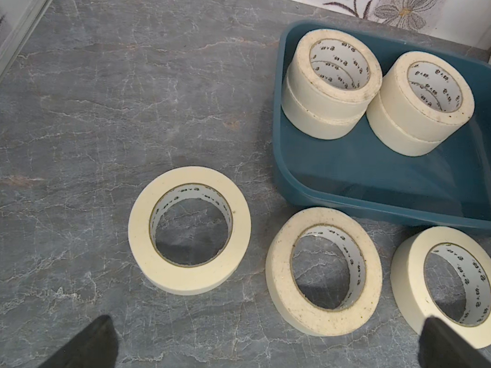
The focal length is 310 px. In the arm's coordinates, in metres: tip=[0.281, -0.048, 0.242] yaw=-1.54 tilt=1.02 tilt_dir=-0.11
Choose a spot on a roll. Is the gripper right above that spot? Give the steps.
Roll: pixel (190, 182)
Where the gripper would land: (209, 347)
Error right in the image ≈ -0.035 m
Error up in the image ≈ 0.138 m
Image right, in the arm's axes = (cos(yaw), sin(yaw)) = (cos(-1.54), sin(-1.54)) = (0.031, -1.000)
Image up, in the arm's axes = (-sin(yaw), cos(yaw)) = (1.000, 0.031)
Move = error right * image right + error up * image up = -0.035 * (0.031, -1.000) + 0.138 * (1.000, 0.031) = (0.137, 0.039) m
Goal = tip + move = (0.281, -0.048) + (0.137, 0.039) = (0.418, -0.009) m
Distance to move = sqrt(0.137^2 + 0.039^2) = 0.142 m
Lined up (within 0.02 m)? 0.142 >= 0.02, so no
